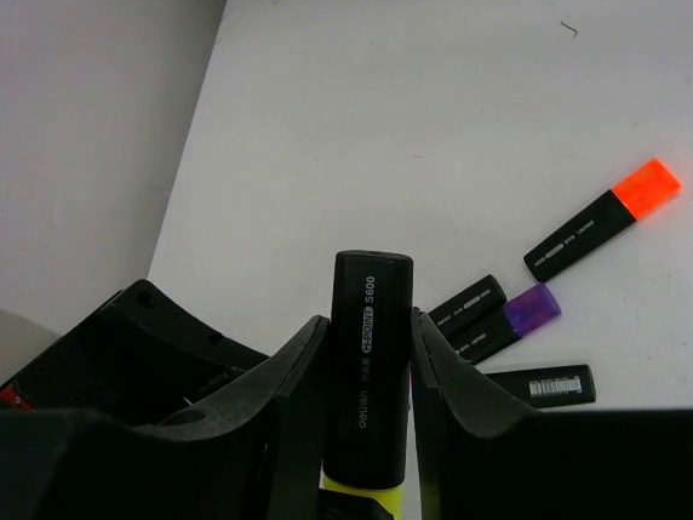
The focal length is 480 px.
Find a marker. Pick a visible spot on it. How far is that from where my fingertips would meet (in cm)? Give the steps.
Where the fingertips would meet: pixel (371, 323), depth ≈ 14.9 cm
Marker: pixel (624, 204), depth ≈ 29.8 cm
Forward = object depth - fingertip depth = 29.8 - 14.9 = 14.9 cm
Right of the fingertips ≈ 15.3 cm
Down from the fingertips ≈ -5.5 cm
Total distance = sqrt(forward^2 + right^2 + down^2) = sqrt(14.9^2 + 15.3^2 + (-5.5)^2) = 22.1 cm
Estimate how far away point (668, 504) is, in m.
0.030
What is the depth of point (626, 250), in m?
0.308
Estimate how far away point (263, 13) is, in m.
0.604
